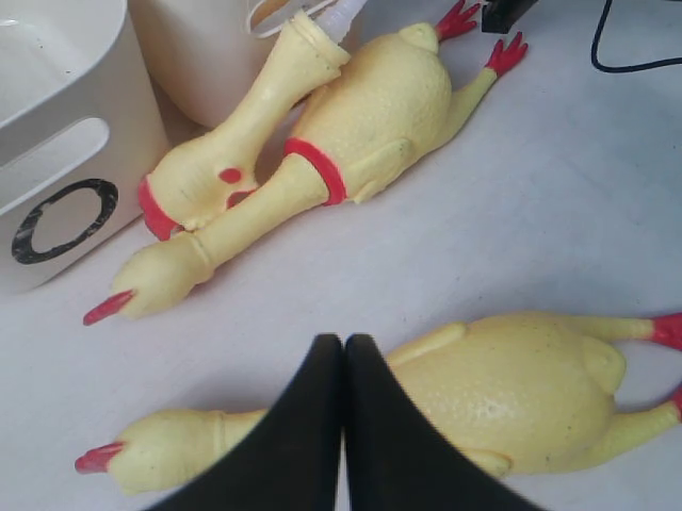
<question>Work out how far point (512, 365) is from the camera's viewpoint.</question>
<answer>From the lens, point (512, 365) is about 0.261 metres away.</answer>
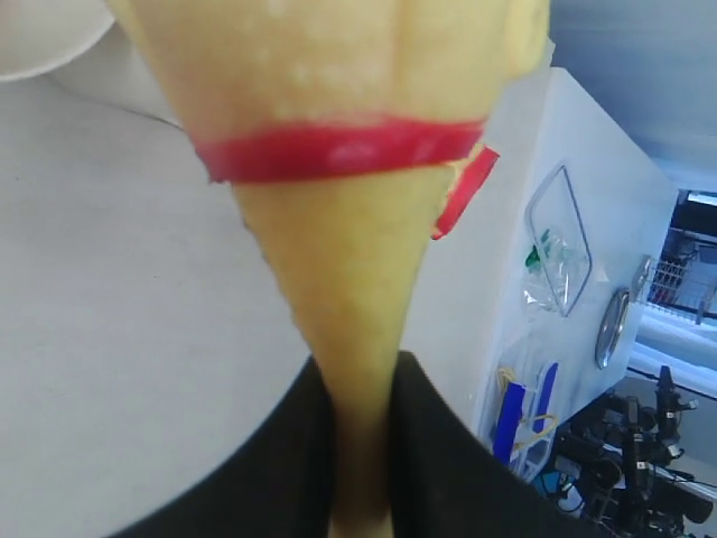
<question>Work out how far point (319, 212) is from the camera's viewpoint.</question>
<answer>From the lens, point (319, 212) is about 0.074 metres away.</answer>
